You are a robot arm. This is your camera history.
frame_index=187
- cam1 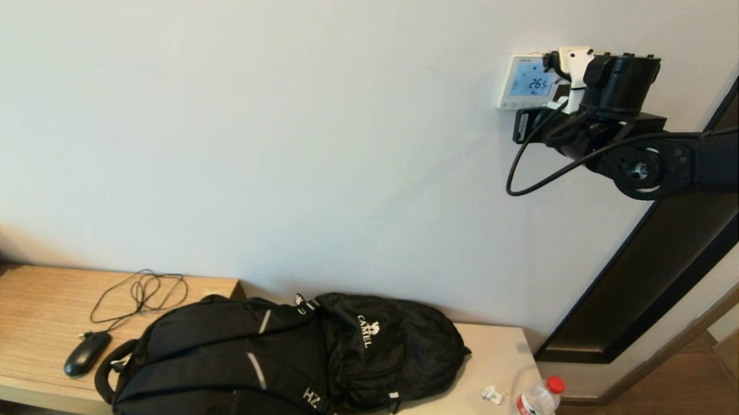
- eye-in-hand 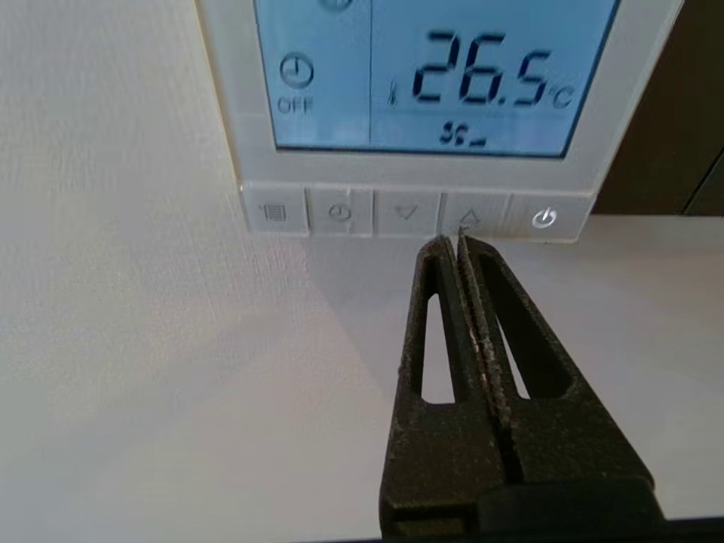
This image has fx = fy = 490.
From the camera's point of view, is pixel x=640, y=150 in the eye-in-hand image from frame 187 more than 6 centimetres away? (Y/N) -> Y
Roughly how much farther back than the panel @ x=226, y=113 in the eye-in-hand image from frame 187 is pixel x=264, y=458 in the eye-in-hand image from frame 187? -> I'd say 15.2 centimetres.
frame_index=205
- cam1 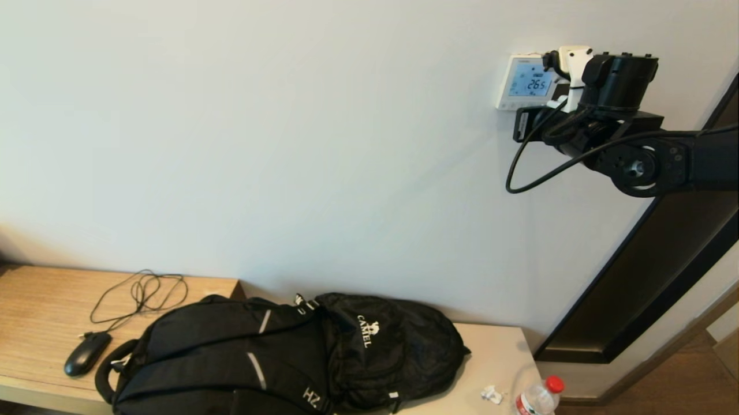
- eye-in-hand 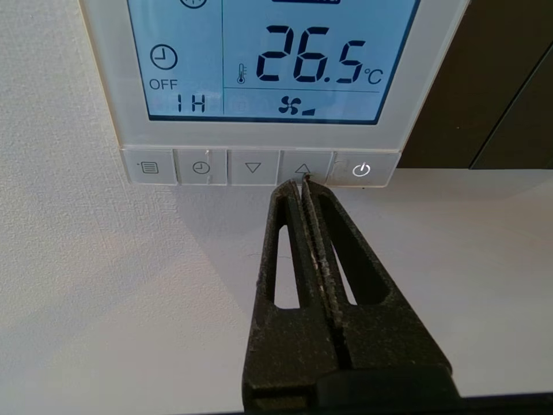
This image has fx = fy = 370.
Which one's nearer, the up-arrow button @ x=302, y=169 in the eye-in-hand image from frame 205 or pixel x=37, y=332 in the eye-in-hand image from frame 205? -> The closer one is the up-arrow button @ x=302, y=169 in the eye-in-hand image from frame 205.
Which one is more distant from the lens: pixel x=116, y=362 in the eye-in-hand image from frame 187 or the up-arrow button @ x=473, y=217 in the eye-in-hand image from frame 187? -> Pixel x=116, y=362 in the eye-in-hand image from frame 187 is more distant.
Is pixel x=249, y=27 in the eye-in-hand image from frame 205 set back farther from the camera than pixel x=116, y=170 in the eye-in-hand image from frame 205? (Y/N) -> N
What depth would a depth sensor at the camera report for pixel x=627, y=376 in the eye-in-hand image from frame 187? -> Maybe 20.1 centimetres.
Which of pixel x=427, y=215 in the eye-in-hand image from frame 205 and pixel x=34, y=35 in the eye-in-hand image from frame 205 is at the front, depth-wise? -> Looks like pixel x=34, y=35 in the eye-in-hand image from frame 205.
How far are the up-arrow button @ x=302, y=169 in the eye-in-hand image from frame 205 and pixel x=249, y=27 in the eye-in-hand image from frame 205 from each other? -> It's about 4.6 centimetres.
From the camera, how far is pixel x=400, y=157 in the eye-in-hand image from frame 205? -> Somewhere near 11.5 centimetres.
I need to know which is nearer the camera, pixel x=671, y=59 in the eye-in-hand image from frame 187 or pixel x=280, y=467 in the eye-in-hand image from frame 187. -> pixel x=671, y=59 in the eye-in-hand image from frame 187
